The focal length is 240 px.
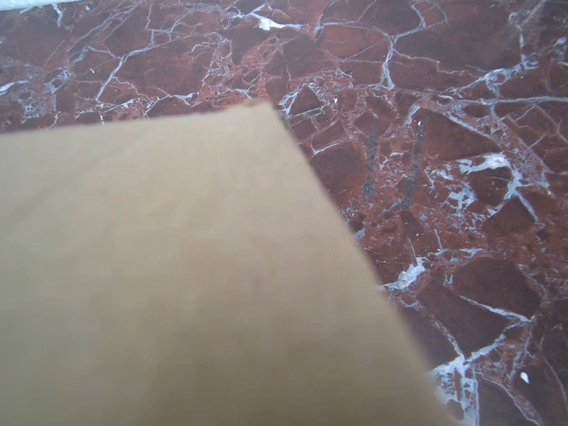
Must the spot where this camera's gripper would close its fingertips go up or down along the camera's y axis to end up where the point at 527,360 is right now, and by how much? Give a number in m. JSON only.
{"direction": "down", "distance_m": 0.071}

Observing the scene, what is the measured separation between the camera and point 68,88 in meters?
0.34

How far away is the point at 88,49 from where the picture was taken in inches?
14.39

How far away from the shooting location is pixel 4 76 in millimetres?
358

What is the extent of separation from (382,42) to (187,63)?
10.95 inches

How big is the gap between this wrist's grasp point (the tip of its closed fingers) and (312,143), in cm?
25.1

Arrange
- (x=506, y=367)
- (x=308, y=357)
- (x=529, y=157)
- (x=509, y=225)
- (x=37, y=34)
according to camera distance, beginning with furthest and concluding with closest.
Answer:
(x=37, y=34) > (x=529, y=157) > (x=509, y=225) > (x=506, y=367) > (x=308, y=357)

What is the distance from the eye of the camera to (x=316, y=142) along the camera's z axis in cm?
30.3

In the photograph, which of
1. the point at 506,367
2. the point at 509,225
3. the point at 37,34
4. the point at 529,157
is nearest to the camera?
the point at 506,367

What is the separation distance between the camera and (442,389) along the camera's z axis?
8.94 inches

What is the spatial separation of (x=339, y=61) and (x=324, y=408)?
366mm

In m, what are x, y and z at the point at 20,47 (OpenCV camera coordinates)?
(-0.457, -0.269, 0.375)

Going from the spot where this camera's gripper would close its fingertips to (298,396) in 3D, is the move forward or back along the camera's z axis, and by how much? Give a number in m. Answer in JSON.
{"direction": "back", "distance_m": 0.027}

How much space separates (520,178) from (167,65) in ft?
1.53

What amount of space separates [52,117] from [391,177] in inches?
18.90

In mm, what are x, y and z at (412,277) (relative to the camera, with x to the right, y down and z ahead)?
(128, 61, 255)

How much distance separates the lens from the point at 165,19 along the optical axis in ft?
1.23

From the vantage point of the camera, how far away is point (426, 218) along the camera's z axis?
272mm

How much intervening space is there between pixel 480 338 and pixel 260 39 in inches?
16.78

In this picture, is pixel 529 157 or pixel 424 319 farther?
pixel 529 157

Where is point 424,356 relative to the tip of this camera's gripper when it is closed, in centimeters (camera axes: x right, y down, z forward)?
(13.9, 7.4, 14.1)

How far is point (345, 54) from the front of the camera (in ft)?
1.12

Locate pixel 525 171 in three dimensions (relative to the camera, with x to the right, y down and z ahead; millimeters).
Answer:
(258, -42, 285)

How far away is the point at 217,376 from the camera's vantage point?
86 mm

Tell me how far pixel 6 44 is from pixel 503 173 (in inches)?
30.23

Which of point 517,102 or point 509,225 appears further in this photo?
point 517,102
